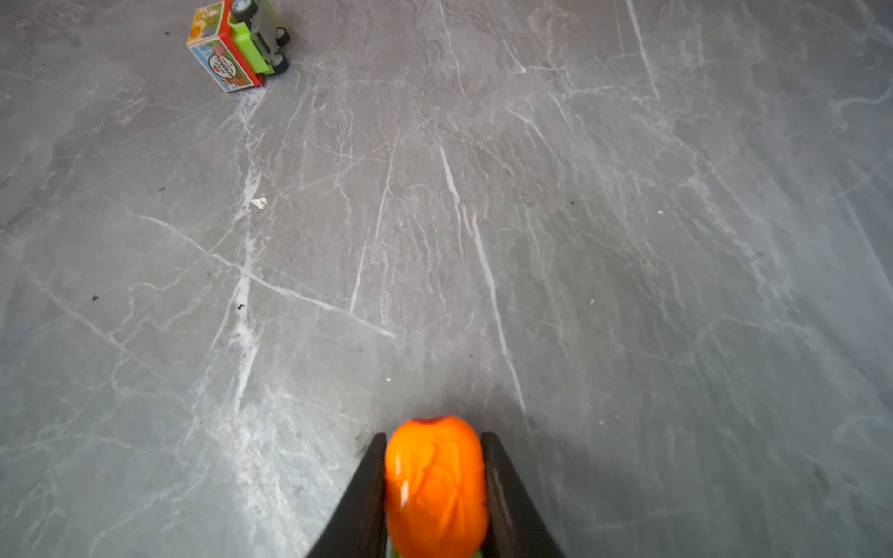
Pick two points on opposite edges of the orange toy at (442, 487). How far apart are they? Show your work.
True size ≈ 2.4 cm
Endpoints: (386, 492), (484, 484)
Size in pixels = √((484 − 386)² + (492 − 484)²) = 98 px
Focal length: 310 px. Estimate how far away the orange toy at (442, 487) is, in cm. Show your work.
Depth = focal length × true size / size in pixels = 310 × 2.4 / 98 = 7.6 cm
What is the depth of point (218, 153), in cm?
16.3
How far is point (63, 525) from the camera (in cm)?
10.7
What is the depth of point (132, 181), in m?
0.160
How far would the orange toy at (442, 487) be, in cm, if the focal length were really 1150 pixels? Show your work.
Depth = focal length × true size / size in pixels = 1150 × 2.4 / 98 = 28.2 cm
